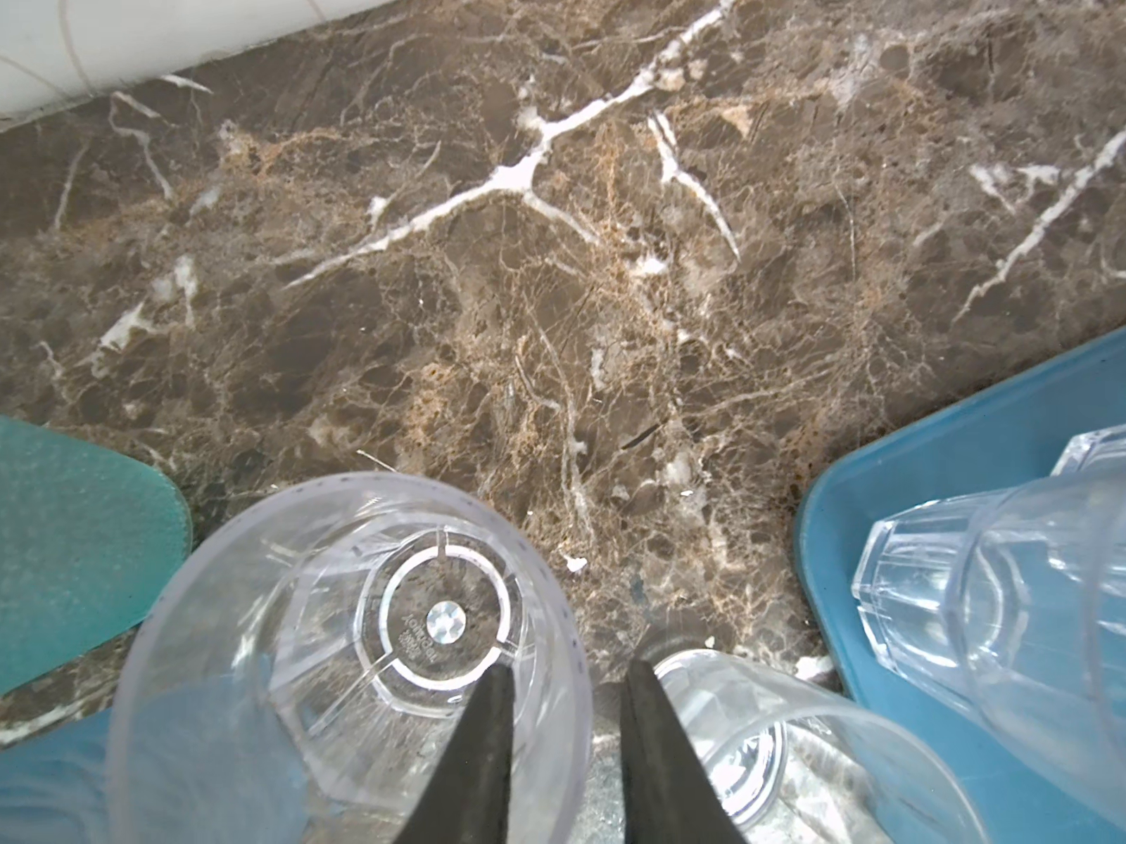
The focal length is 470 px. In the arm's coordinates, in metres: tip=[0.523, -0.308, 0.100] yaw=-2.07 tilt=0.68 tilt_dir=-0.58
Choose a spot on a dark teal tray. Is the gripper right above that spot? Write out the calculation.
Dark teal tray: at (996, 441)
Spot straight below the gripper: (551, 614)
Offset right in the picture: about 0.179 m
Offset up in the picture: about 0.061 m
Picture right, in the arm's axes = (cos(yaw), sin(yaw)) = (cos(-2.07), sin(-2.07)) = (-0.479, -0.878)
Picture up, in the arm's axes = (-sin(yaw), cos(yaw)) = (0.878, -0.479)
Move = offset right * picture right + offset up * picture up = 0.179 * (-0.479, -0.878) + 0.061 * (0.878, -0.479) = (-0.032, -0.186) m
Goal = tip + move = (0.523, -0.308) + (-0.032, -0.186) = (0.491, -0.494) m
Distance to move = sqrt((-0.032)^2 + (-0.186)^2) = 0.189 m
Lined up (within 0.02 m)? 0.189 >= 0.02, so no
